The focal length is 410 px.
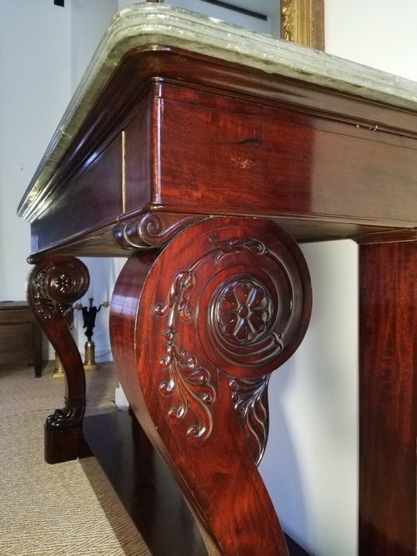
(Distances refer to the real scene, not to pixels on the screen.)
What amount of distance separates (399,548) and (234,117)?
0.64 meters

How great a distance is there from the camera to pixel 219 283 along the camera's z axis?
411mm

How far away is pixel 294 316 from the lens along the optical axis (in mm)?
468

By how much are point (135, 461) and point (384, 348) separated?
29.7 inches

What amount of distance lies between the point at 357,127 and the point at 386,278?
27cm

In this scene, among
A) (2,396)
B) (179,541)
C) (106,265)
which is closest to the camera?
(179,541)

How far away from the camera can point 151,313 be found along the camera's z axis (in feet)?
1.23

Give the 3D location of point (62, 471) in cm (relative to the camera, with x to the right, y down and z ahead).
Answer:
(-46, 60, 129)

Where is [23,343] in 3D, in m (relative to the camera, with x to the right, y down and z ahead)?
(-1.20, 0.42, 2.68)

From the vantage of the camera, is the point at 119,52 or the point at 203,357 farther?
the point at 203,357

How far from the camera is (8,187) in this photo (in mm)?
3182

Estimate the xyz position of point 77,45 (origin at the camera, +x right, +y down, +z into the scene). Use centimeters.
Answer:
(-100, -176, 314)

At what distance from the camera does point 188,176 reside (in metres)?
0.36

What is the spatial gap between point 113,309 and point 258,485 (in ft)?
0.78

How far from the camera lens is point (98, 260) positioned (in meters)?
3.17

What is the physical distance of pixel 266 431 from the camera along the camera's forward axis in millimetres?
448

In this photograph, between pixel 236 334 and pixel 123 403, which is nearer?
pixel 236 334

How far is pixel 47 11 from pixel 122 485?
146 inches

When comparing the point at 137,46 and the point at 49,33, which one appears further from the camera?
the point at 49,33

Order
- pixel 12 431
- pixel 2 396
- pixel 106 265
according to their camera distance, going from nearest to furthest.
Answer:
pixel 12 431 < pixel 2 396 < pixel 106 265

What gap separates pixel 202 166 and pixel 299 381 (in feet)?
1.97

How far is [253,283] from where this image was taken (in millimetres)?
433

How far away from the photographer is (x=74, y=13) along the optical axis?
10.9 feet
